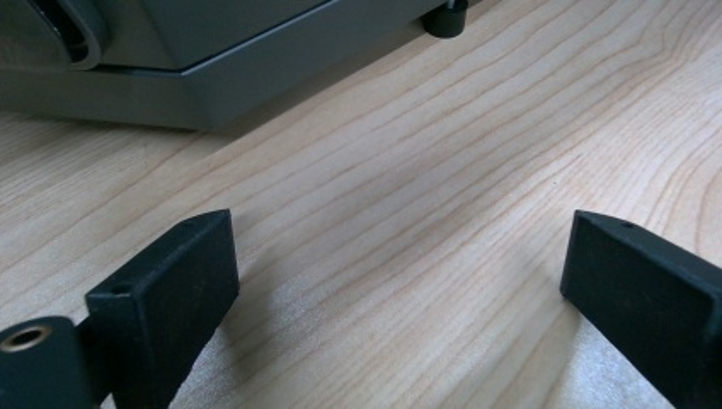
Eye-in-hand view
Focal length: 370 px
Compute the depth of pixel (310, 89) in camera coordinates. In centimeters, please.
17.7
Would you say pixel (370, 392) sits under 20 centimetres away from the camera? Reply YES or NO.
YES
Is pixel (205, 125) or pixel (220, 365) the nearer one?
pixel (220, 365)
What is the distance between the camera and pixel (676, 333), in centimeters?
6.9
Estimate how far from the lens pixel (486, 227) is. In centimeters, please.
13.5
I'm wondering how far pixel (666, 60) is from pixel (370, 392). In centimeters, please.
22.9
